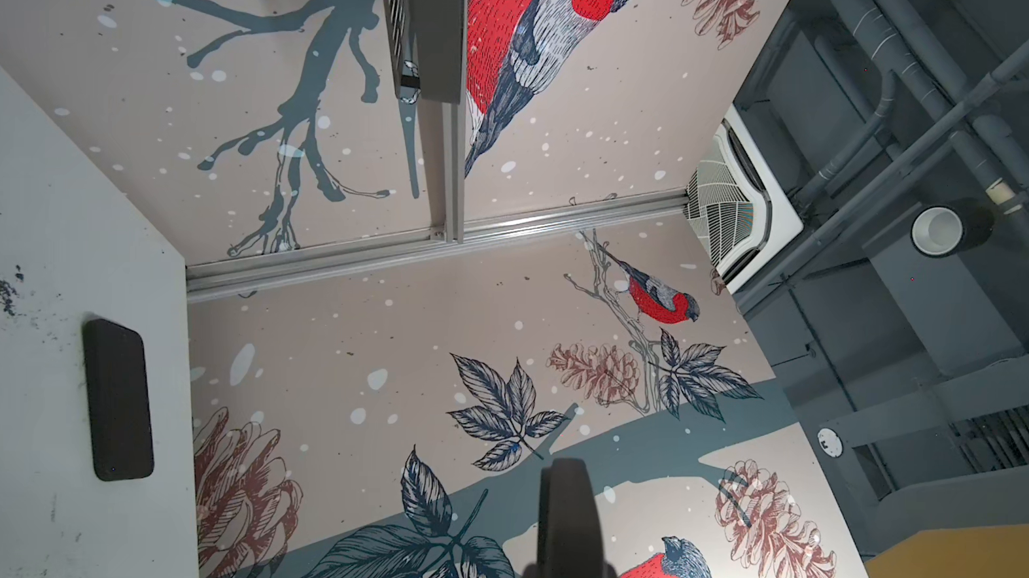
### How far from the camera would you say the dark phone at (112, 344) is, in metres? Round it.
The dark phone at (112, 344) sits about 0.45 metres away.

